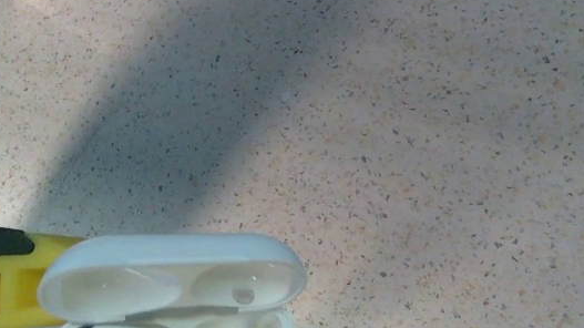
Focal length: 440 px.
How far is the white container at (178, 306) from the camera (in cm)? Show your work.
Actual size ≈ 5.4 cm
Edges: (64, 324), (289, 301)
Size in pixels = √((289 − 64)² + (324 − 301)²) = 226 px
Distance from the camera = focal length × actual size ÷ size in pixels = 440 × 5.4 ÷ 226 = 10.5 cm
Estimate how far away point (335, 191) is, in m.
0.285
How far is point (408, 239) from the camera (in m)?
0.270
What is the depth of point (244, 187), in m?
0.304
